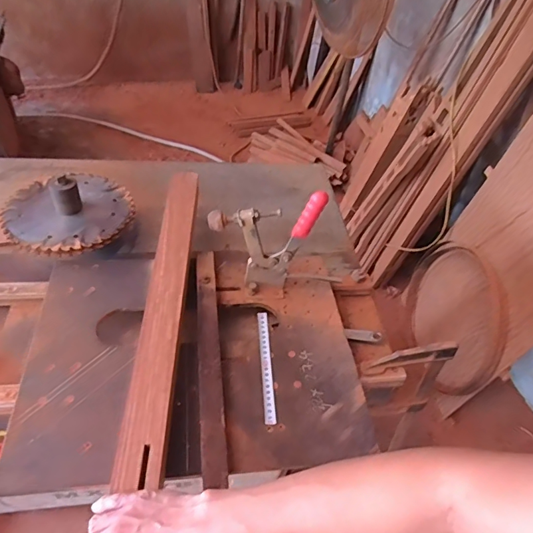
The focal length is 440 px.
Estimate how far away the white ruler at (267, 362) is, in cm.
69.8
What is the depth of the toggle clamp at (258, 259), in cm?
71.5
